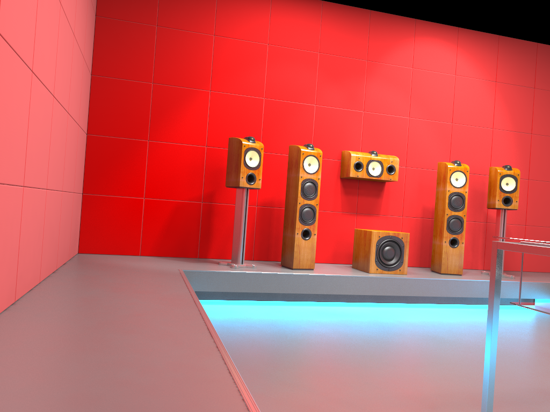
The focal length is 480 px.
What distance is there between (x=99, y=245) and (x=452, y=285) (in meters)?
3.00

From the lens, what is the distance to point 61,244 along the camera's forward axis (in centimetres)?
313

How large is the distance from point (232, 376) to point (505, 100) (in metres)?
4.83

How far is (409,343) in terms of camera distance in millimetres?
2805

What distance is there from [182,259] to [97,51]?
6.21ft

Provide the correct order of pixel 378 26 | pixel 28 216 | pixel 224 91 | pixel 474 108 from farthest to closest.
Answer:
pixel 474 108, pixel 378 26, pixel 224 91, pixel 28 216

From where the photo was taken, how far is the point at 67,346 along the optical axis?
1.50 m

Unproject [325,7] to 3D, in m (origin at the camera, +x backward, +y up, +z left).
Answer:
(-4.54, 1.89, -0.48)

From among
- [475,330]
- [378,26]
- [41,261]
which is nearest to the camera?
[41,261]

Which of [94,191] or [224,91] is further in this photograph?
[224,91]

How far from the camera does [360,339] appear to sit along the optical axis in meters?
2.80

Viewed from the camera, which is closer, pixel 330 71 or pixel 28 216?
pixel 28 216

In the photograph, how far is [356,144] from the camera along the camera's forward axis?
463 centimetres

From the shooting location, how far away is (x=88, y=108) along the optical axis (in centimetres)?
399

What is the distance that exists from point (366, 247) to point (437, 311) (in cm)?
76

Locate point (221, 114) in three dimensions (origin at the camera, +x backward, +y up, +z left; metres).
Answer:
(-4.28, 0.82, 0.48)

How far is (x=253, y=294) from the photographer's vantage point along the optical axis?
3770 millimetres

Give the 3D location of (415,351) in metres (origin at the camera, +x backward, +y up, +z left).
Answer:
(-2.63, -0.80, -0.78)

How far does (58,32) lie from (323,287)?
249 centimetres

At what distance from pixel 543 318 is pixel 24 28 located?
13.3ft

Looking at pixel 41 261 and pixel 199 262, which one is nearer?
pixel 41 261

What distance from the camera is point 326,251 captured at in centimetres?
456

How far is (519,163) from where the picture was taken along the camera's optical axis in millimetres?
5136
